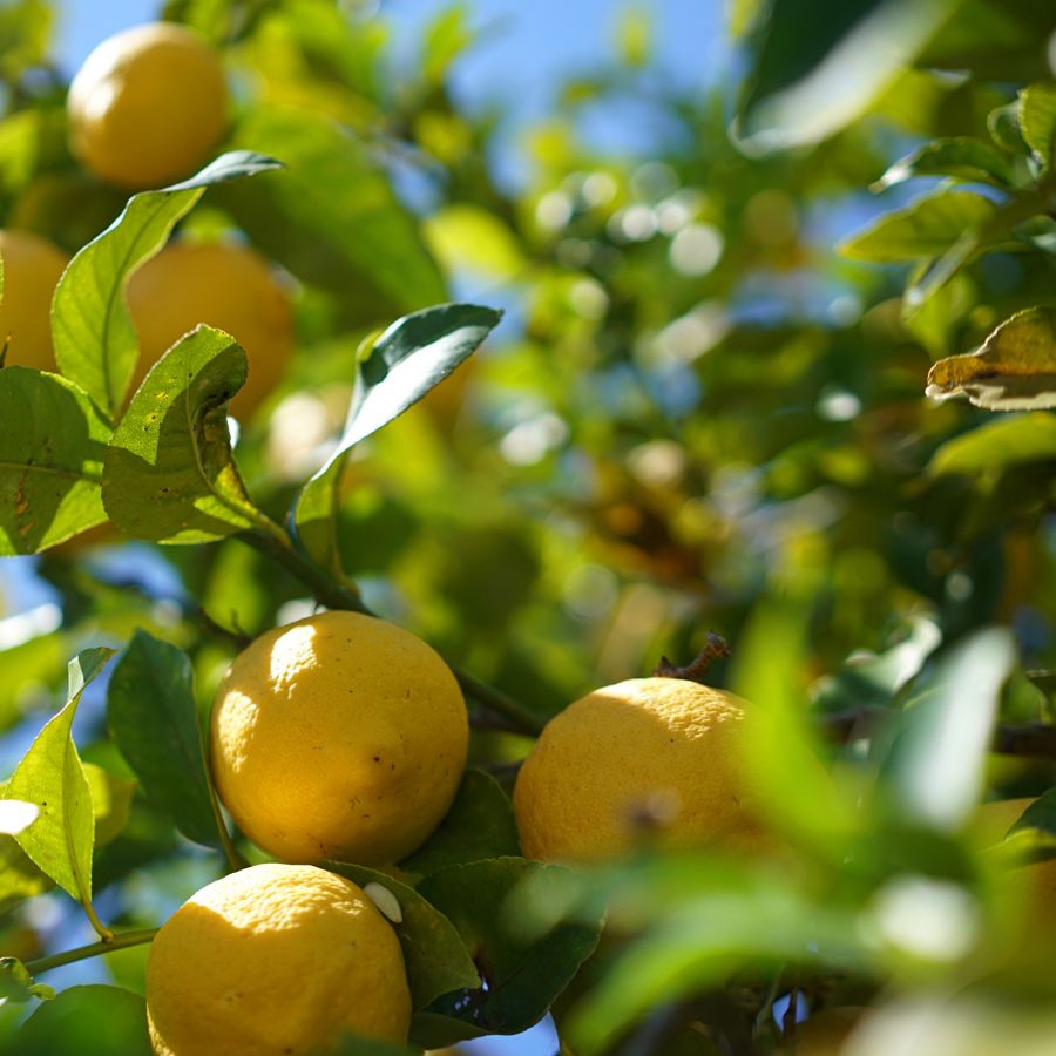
Estimate how far the spot at x=352, y=676 lies from the ripe lemon at x=338, y=740 in the physical scene. Tell me briefly.
About 16 millimetres apart.

Distance of the ripe lemon at x=338, y=740 from the lens? Tell me briefly.
Roughly 495 millimetres.

What is the distance between the camera and the spot at x=352, y=676? Tell me briefly.
Around 499 millimetres.

If I drew a straight line from the spot at x=191, y=110 to the spot at x=791, y=74, how long would it be? Tell me briefly.
~359 millimetres

